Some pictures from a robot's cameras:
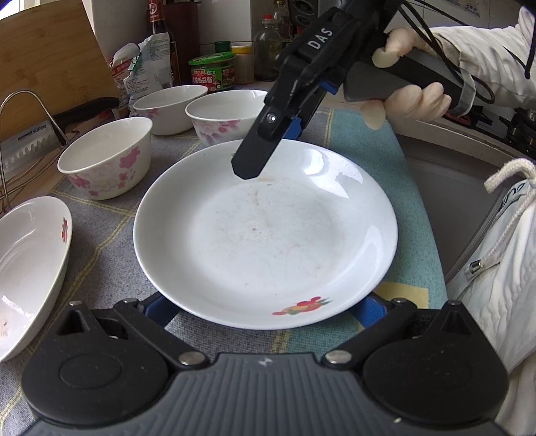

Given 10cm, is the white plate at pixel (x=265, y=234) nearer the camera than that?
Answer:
no
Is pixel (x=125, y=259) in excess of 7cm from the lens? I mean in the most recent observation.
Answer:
yes
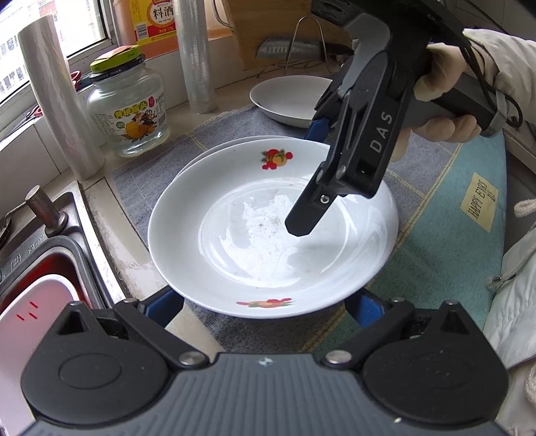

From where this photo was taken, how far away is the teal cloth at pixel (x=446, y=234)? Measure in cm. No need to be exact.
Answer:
approx. 22cm
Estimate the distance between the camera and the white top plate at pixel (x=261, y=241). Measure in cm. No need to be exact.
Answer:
approx. 18cm
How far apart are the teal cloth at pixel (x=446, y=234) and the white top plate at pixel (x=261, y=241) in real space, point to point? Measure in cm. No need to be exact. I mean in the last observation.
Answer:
approx. 20cm
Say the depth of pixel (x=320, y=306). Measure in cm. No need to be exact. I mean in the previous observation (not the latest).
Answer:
approx. 12cm
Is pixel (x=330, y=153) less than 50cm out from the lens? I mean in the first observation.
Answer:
yes
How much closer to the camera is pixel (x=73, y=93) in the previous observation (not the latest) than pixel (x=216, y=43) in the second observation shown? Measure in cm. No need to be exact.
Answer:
13cm
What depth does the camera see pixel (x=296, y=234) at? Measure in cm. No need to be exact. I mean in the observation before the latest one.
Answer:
approx. 18cm
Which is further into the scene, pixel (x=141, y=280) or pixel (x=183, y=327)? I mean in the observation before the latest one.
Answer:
pixel (x=141, y=280)
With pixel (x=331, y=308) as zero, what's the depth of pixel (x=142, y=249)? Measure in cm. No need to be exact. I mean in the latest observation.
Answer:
approx. 4cm
